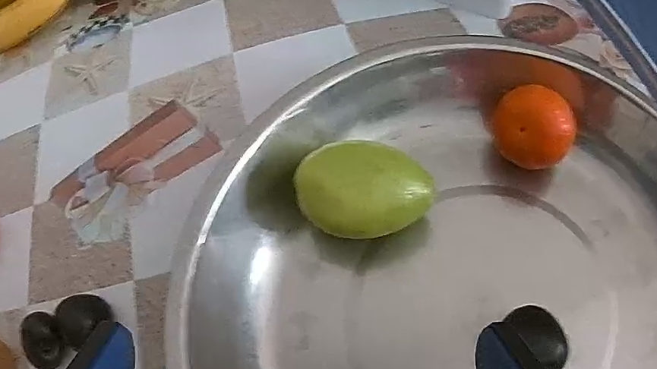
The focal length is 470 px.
Could you tell me whether the green mango located at [356, 190] would fit into a gap 2 centimetres wide?
(1) Yes
(2) No

(2)

From this vantage point, how far off is the green mango located at [356, 190]?
(1) 3.9 centimetres
(2) 8.1 centimetres
(3) 17.0 centimetres

(3)

Looking at this photo, what's the depth of the steel bowl located at [297, 334]?
(1) 12.6 centimetres
(2) 8.8 centimetres
(3) 25.7 centimetres
(4) 18.0 centimetres

(4)

Length of the green mango located at [356, 190]?
(1) 5.3 centimetres
(2) 2.5 centimetres

(1)

What is the depth value of the dark round fruit located at [77, 313]?
(1) 10.5 centimetres
(2) 18.0 centimetres

(2)

